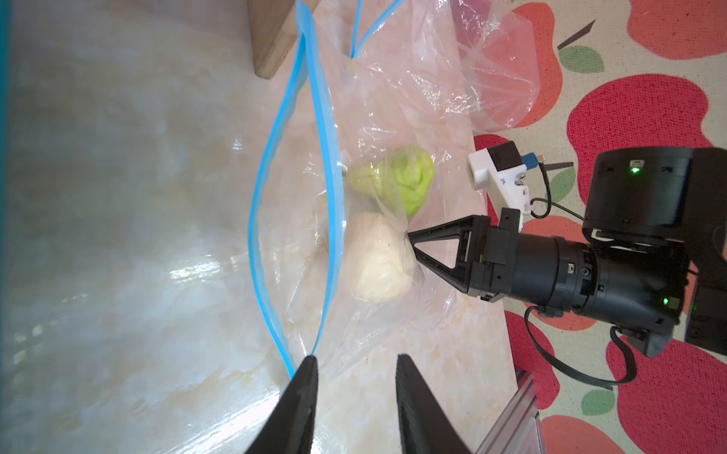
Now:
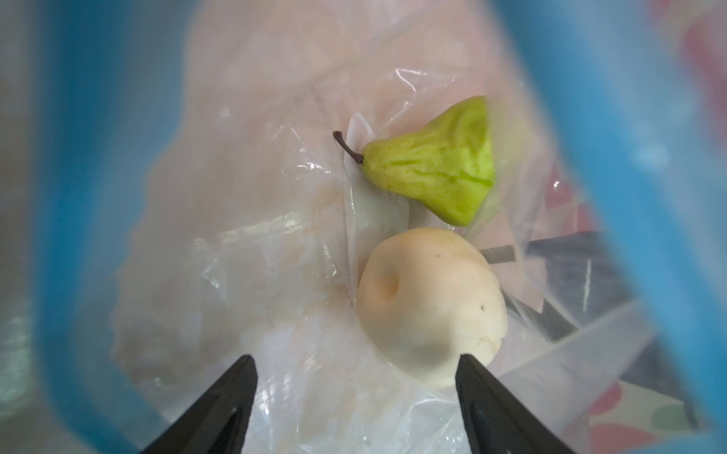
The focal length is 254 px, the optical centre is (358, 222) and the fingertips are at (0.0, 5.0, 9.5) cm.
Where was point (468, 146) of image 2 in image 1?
[399, 168]
